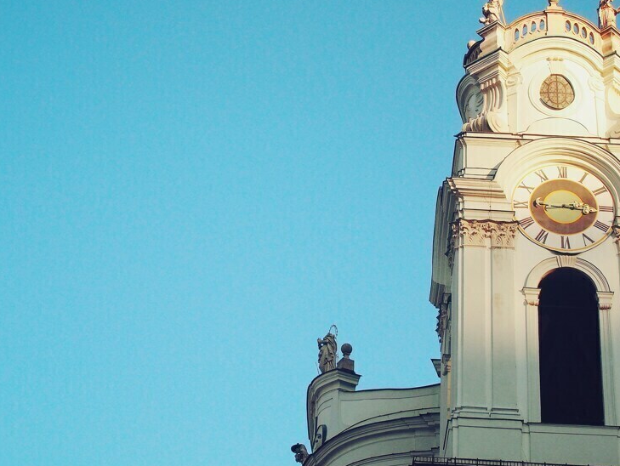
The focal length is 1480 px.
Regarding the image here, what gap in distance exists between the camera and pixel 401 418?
35384 mm

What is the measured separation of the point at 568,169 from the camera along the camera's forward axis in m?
32.6

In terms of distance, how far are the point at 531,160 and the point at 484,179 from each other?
125 cm

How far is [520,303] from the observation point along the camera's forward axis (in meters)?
30.8

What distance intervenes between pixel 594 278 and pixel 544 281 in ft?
3.43

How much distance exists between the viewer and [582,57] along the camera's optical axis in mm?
34380

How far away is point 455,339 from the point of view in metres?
30.5

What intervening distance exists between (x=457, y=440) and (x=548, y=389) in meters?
3.00

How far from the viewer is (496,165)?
3260 centimetres

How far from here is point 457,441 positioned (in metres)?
28.8

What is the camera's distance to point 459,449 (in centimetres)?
2871

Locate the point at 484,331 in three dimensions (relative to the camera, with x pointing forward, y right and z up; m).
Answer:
(30.36, 3.57, -2.01)

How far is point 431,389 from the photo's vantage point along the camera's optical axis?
3653 cm

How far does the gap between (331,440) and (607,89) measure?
35.7 feet

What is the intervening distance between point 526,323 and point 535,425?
236 cm

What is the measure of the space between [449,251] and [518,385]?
4112mm

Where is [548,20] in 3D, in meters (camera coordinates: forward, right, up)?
(34.89, 5.68, 5.04)

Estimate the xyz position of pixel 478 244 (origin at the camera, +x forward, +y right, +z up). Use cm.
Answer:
(3141, 358, -24)
